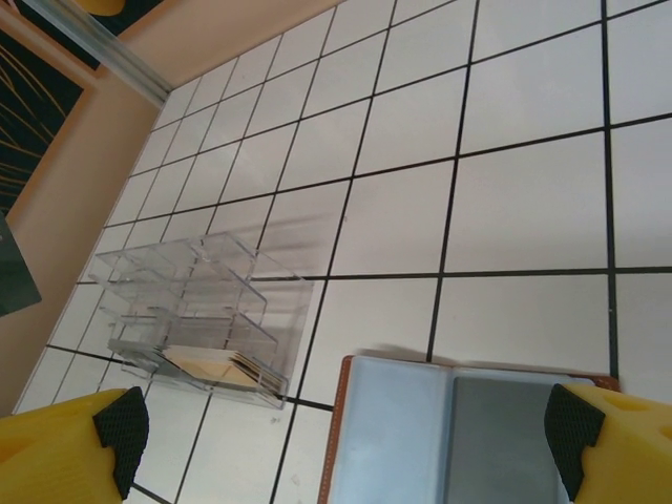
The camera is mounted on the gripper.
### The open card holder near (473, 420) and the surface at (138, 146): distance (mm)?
772 mm

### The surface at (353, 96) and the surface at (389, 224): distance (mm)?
180 mm

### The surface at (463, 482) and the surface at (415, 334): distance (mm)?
93 mm

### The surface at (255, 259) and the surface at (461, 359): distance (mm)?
227 mm

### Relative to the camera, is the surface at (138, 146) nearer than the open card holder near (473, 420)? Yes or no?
No

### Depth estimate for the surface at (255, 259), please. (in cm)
40.7 cm

